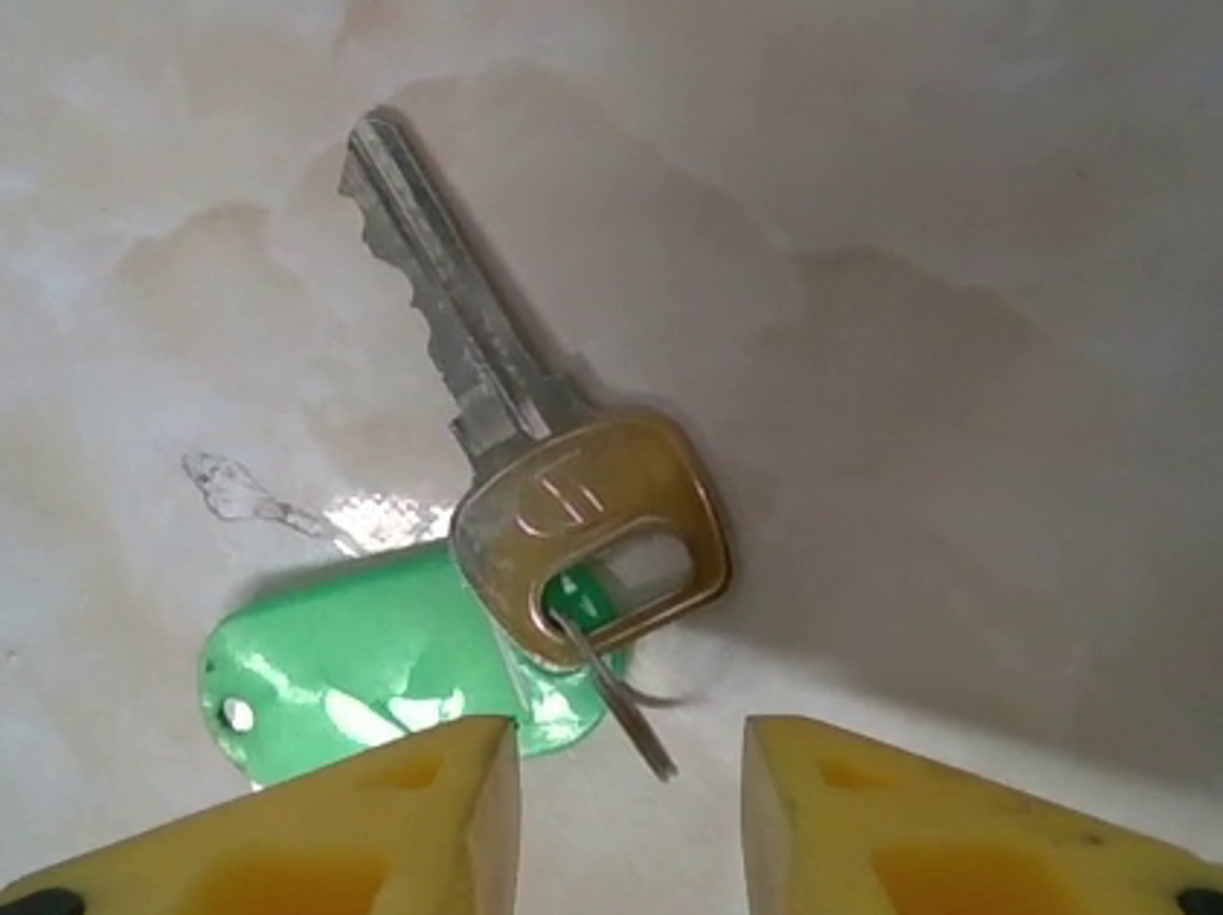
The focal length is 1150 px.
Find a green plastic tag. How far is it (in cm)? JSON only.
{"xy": [382, 652], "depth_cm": 11.5}
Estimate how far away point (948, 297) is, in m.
0.092
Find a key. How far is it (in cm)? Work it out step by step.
Location: (576, 483)
Edge pixels: (366, 115), (644, 635)
Size in the image = √((644 − 366)² + (635 − 115)²) = 590 px
Physical size ≈ 5.4 cm
Depth = focal length × physical size / size in the image = 1150 × 5.4 / 590 = 10.5 cm
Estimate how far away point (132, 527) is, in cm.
12.6
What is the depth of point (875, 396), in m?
0.096
